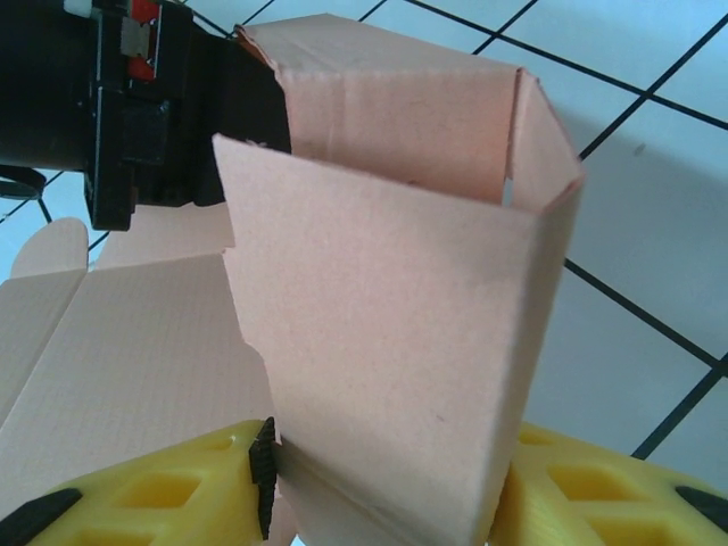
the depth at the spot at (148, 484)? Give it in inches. 3 in
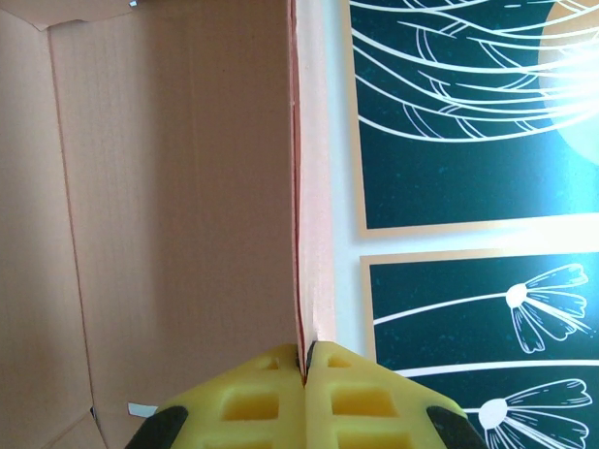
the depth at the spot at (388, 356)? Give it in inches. 19 in
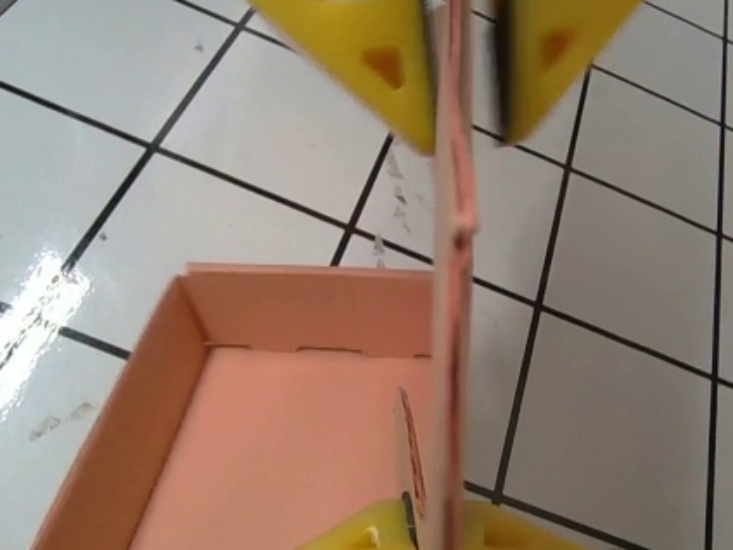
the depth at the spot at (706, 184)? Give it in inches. 16 in
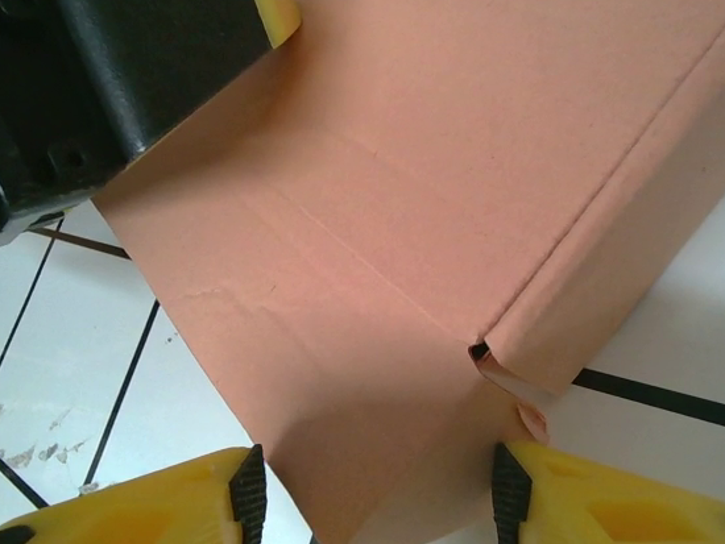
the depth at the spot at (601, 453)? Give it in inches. 4 in
